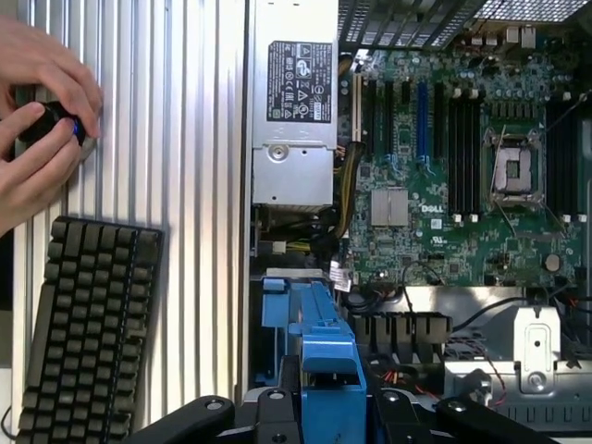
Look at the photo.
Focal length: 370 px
**Question:** Range to the keyboard seen at [89, 332]? No need to be exact.
**Answer:** Roughly 399 mm.

**Question:** Which one's further back, point [487, 414] or point [155, 270]?
**Answer:** Point [155, 270].

**Question:** Are the camera and point [210, 56] more than 300 mm apart?
**Answer:** Yes.

**Question:** Guess how far point [558, 287] is from the lens. No need to be exact.
**Answer:** Roughly 431 mm.

**Question:** Estimate depth: point [481, 347]. No need to be exact.
**Answer:** Roughly 389 mm.

**Question:** What's the spatial distance between the keyboard seen at [89, 332] and point [155, 270]? No need to be exact.
**Answer:** Roughly 97 mm.

